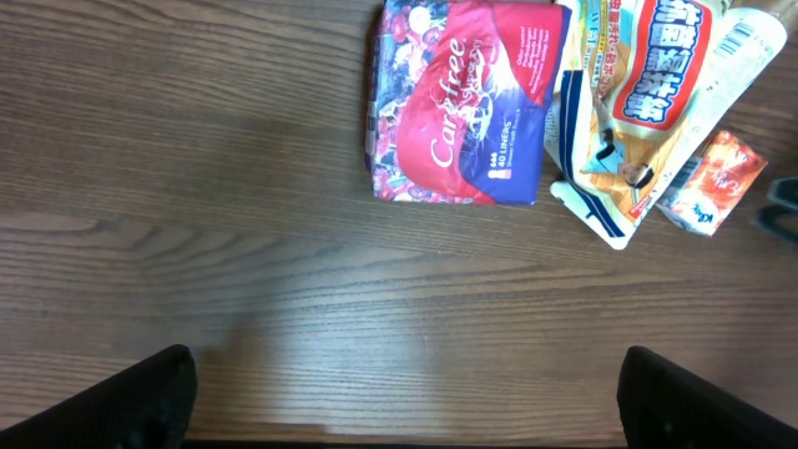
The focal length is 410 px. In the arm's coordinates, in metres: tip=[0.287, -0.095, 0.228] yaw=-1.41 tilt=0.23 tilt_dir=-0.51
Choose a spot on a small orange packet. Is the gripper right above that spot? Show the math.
Small orange packet: pixel (718, 173)
Spot straight below the gripper: (356, 186)
Gap right in the image ≈ 0.291 m
Gap up in the image ≈ 0.015 m
Image right, in the arm's axes = (cos(yaw), sin(yaw)) = (cos(-1.41), sin(-1.41)) = (0.160, -0.987)
Image up, in the arm's axes = (-sin(yaw), cos(yaw)) = (0.987, 0.160)
Move = gap right × image right + gap up × image up = 0.291 × (0.160, -0.987) + 0.015 × (0.987, 0.160) = (0.061, -0.285) m
New position = tip + move = (0.287, -0.095) + (0.061, -0.285) = (0.348, -0.380) m
Distance to move = √(0.061² + (-0.285)²) = 0.291 m
Lined up (within 0.02 m)? 0.291 ≥ 0.02, so no
